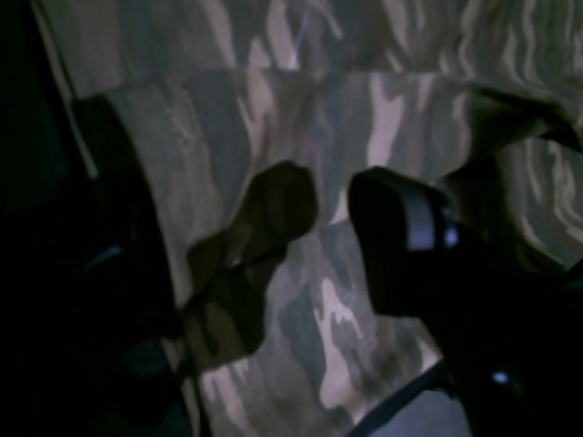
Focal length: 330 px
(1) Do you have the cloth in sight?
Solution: yep
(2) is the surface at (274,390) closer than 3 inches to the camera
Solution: nope
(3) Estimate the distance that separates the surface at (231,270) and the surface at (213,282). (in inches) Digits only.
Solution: 0.3
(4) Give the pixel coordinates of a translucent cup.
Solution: can't see any translucent cup
